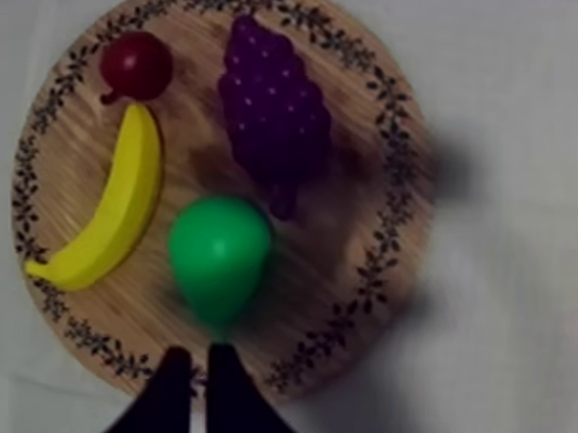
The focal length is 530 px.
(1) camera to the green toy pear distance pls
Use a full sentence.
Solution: Relative to the camera, the green toy pear sits at a depth of 0.297 m.
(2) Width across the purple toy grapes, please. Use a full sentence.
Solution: The true width of the purple toy grapes is 0.058 m.
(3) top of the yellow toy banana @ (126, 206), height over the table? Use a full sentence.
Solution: The top of the yellow toy banana @ (126, 206) is 0.037 m above the table.
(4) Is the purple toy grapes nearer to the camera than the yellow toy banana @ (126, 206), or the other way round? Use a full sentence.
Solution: Comparing the yellow toy banana @ (126, 206) and the purple toy grapes, the smaller distance from the camera belongs to the purple toy grapes.
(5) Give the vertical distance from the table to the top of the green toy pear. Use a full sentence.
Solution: Measured up from the table, the highest point of the green toy pear is at 0.051 m.
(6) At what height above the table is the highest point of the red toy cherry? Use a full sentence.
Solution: Measured up from the table, the highest point of the red toy cherry is at 0.043 m.
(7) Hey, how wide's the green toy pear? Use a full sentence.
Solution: To fit around the green toy pear, the fingers should spread 0.060 m.
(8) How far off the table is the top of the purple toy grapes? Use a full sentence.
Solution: The top of the purple toy grapes is 0.051 m above the table.
